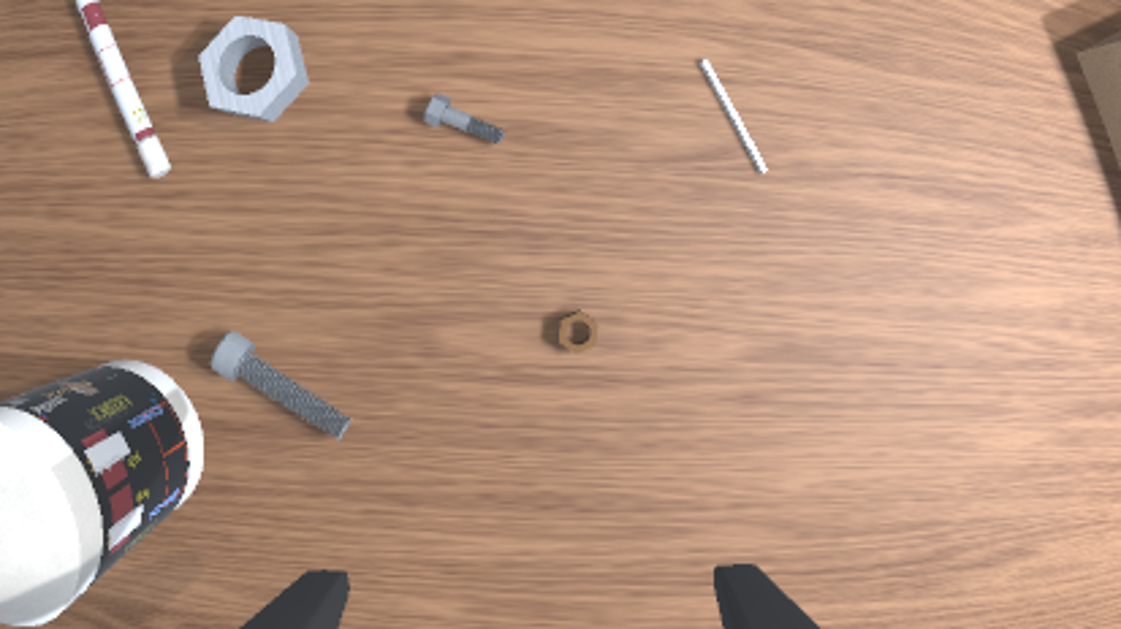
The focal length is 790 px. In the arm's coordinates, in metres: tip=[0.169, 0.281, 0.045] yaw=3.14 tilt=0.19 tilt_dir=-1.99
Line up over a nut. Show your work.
Nut: at (576, 345)
Where the gripper would land: (520, 407)
Offset right in the picture ≈ 0.020 m
Offset up in the picture ≈ 0.022 m
Picture right, in the arm's axes = (cos(yaw), sin(yaw)) = (cos(3.14), sin(3.14)) = (-1.000, 0.002)
Picture up, in the arm's axes = (-sin(yaw), cos(yaw)) = (-0.002, -1.000)
Move = offset right * picture right + offset up * picture up = 0.020 * (-1.000, 0.002) + 0.022 * (-0.002, -1.000) = (-0.020, -0.022) m
Target = tip + move = (0.169, 0.281) + (-0.020, -0.022) = (0.149, 0.259) m
Distance to move = sqrt((-0.020)^2 + (-0.022)^2) = 0.030 m
Lined up to begin with (within 0.02 m)? 0.030 >= 0.02, so no
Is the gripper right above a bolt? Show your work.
Bolt: at (275, 383)
Where the gripper would land: (520, 407)
Offset right in the picture ≈ -0.084 m
Offset up in the picture ≈ 0.013 m
Picture right, in the arm's axes = (cos(yaw), sin(yaw)) = (cos(3.14), sin(3.14)) = (-1.000, 0.002)
Picture up, in the arm's axes = (-sin(yaw), cos(yaw)) = (-0.002, -1.000)
Move = offset right * picture right + offset up * picture up = -0.084 * (-1.000, 0.002) + 0.013 * (-0.002, -1.000) = (0.084, -0.013) m
Target = tip + move = (0.169, 0.281) + (0.084, -0.013) = (0.253, 0.268) m
Distance to move = sqrt(0.084^2 + (-0.013)^2) = 0.085 m
Lined up (within 0.02 m)? 0.085 >= 0.02, so no
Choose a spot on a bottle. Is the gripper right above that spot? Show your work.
Bottle: at (33, 500)
Where the gripper would land: (520, 407)
Offset right in the picture ≈ -0.126 m
Offset up in the picture ≈ 0.002 m
Picture right, in the arm's axes = (cos(yaw), sin(yaw)) = (cos(3.14), sin(3.14)) = (-1.000, 0.002)
Picture up, in the arm's axes = (-sin(yaw), cos(yaw)) = (-0.002, -1.000)
Move = offset right * picture right + offset up * picture up = -0.126 * (-1.000, 0.002) + 0.002 * (-0.002, -1.000) = (0.126, -0.002) m
Target = tip + move = (0.169, 0.281) + (0.126, -0.002) = (0.295, 0.279) m
Distance to move = sqrt(0.126^2 + (-0.002)^2) = 0.126 m
Lined up (within 0.02 m)? 0.126 >= 0.02, so no
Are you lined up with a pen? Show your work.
Pen: at (104, 39)
Where the gripper would land: (520, 407)
Offset right in the picture ≈ -0.150 m
Offset up in the picture ≈ 0.140 m
Picture right, in the arm's axes = (cos(yaw), sin(yaw)) = (cos(3.14), sin(3.14)) = (-1.000, 0.002)
Picture up, in the arm's axes = (-sin(yaw), cos(yaw)) = (-0.002, -1.000)
Move = offset right * picture right + offset up * picture up = -0.150 * (-1.000, 0.002) + 0.140 * (-0.002, -1.000) = (0.150, -0.140) m
Target = tip + move = (0.169, 0.281) + (0.150, -0.140) = (0.319, 0.141) m
Distance to move = sqrt(0.150^2 + (-0.140)^2) = 0.205 m
Lined up (within 0.02 m)? 0.205 >= 0.02, so no
